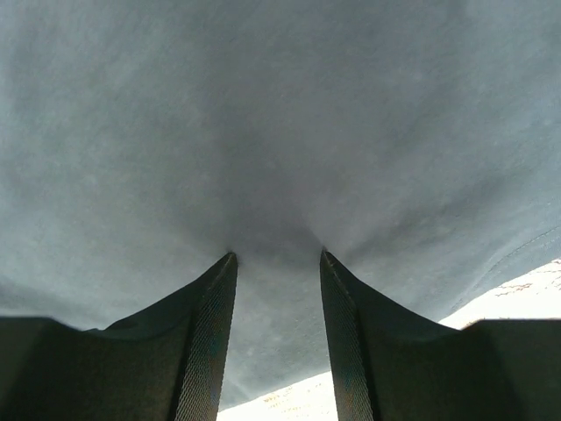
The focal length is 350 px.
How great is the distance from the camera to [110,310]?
17.1 cm

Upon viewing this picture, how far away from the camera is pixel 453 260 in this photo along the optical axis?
15.1 cm

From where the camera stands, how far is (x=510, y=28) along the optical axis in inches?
3.60

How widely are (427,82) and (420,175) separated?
3.3cm

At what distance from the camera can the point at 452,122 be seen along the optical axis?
0.357 ft

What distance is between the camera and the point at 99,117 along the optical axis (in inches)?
4.18

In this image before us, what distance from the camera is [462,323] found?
0.187 metres

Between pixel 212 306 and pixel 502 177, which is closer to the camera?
pixel 212 306

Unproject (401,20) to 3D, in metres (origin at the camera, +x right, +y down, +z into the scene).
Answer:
(0.032, -0.051, 0.090)

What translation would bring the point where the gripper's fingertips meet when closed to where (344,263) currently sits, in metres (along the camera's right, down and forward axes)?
(0.029, 0.002, 0.002)

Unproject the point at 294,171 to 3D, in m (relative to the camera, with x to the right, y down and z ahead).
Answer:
(0.005, -0.015, 0.120)

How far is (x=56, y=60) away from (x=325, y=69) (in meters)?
0.075

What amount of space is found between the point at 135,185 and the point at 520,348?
4.72 inches

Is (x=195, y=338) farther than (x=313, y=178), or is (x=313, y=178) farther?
(x=313, y=178)

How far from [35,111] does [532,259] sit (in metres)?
0.201

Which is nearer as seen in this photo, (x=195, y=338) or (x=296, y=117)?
(x=195, y=338)

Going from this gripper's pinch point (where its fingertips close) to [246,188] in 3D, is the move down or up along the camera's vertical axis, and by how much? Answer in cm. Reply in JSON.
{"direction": "up", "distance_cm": 2.9}

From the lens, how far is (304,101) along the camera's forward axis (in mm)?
104

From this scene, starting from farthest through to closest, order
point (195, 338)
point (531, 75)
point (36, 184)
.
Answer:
1. point (36, 184)
2. point (531, 75)
3. point (195, 338)

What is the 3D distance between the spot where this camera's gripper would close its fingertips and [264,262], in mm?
6

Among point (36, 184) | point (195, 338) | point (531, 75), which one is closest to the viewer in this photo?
point (195, 338)

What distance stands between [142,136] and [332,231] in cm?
7.8

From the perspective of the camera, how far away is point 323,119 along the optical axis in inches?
4.24

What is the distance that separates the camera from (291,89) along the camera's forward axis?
0.102 metres

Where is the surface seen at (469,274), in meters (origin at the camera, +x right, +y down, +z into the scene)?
(0.087, 0.027, 0.157)

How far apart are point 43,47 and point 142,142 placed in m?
0.035

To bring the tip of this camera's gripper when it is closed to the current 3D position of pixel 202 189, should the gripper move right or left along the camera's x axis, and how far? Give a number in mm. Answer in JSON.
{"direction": "left", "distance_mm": 27}
